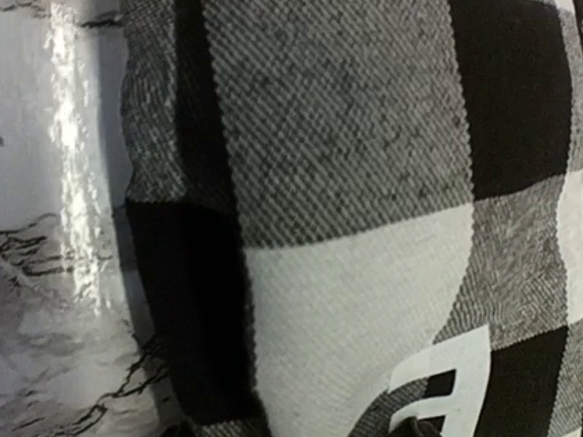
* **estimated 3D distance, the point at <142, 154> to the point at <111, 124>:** 0.8 inches
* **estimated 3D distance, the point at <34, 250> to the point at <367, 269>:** 2.4 inches
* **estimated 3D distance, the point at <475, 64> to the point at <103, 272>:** 3.0 inches
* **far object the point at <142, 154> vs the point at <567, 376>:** the point at <567, 376>
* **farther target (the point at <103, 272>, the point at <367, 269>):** the point at <103, 272>
